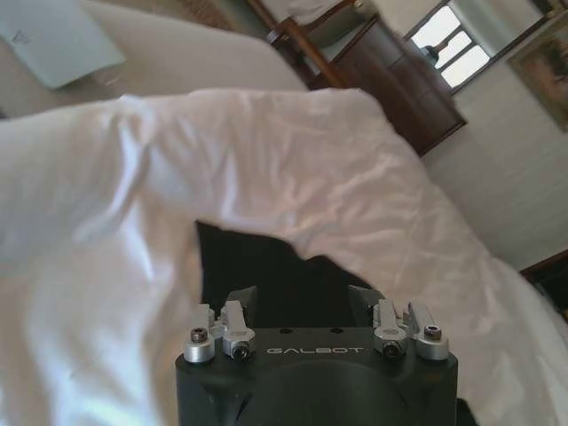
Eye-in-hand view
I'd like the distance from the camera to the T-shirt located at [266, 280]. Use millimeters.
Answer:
Roughly 424 millimeters
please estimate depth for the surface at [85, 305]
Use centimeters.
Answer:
Roughly 27.7 centimeters
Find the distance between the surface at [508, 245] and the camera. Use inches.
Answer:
Roughly 136.6 inches
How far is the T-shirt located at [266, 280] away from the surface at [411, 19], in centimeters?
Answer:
Roughly 347.0 centimeters
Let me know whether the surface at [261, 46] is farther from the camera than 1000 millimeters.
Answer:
Yep
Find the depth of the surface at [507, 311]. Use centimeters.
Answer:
Roughly 111.0 centimeters
